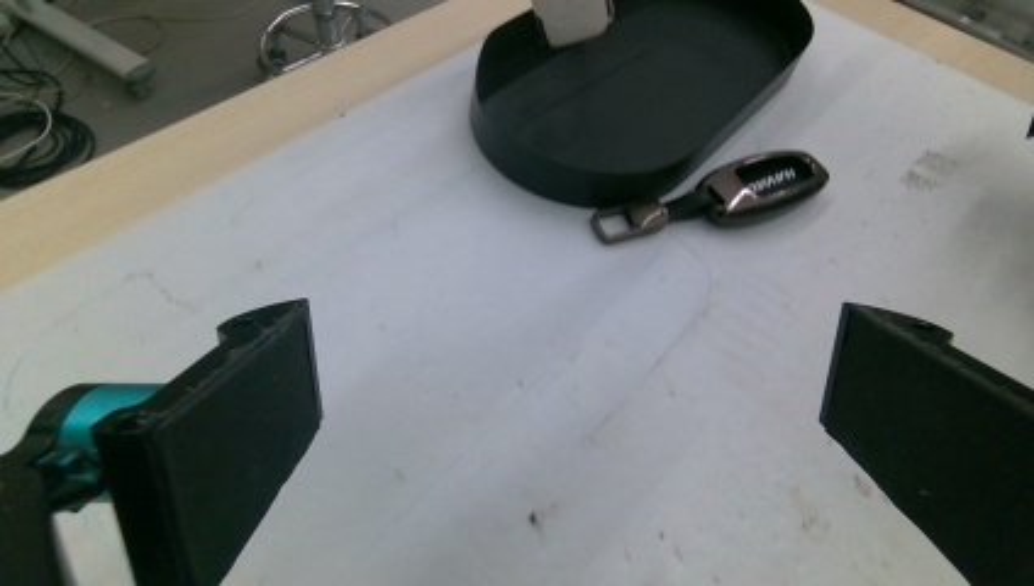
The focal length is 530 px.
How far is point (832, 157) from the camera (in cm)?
35.1
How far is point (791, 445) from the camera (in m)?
0.236
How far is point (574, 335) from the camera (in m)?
0.258
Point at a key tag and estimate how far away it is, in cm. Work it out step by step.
Position in the image: (762, 181)
Edges: (703, 179), (717, 223)
Size in the image = √((717 - 703)² + (223 - 179)²) = 46 px
Actual size ≈ 2.7 cm
Distance = focal length × actual size / size in the image = 530 × 2.7 / 46 = 31.1 cm
